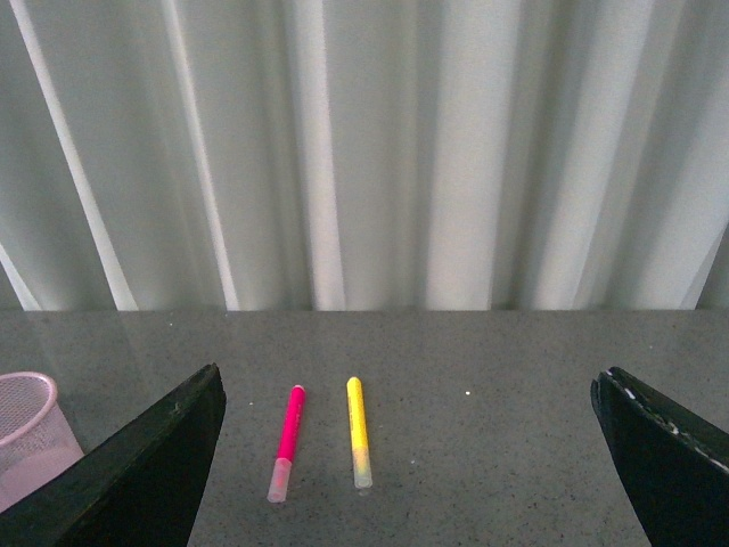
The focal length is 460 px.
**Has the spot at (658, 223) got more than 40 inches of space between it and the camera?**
No.

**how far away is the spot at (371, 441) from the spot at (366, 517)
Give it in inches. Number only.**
3.2

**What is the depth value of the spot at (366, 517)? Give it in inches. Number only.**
14.8

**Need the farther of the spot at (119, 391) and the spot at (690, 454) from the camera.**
spot at (119, 391)

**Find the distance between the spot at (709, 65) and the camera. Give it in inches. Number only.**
20.1

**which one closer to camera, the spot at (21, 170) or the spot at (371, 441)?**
spot at (371, 441)

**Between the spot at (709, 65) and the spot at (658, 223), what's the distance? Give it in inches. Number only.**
7.7

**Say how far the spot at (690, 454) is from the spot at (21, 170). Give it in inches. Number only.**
28.5

